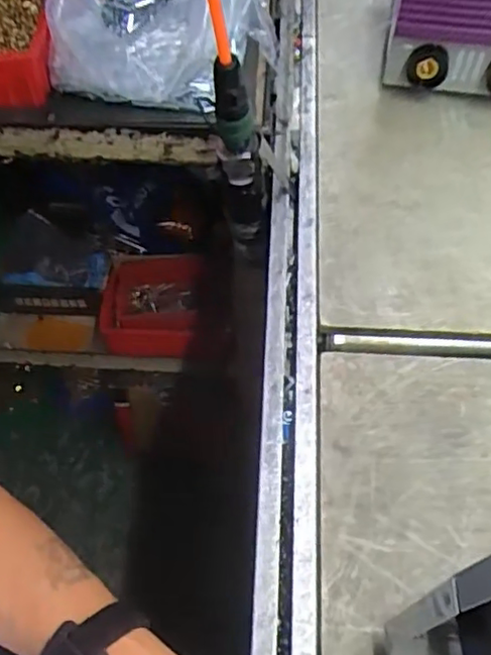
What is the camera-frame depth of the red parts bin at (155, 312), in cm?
93.6
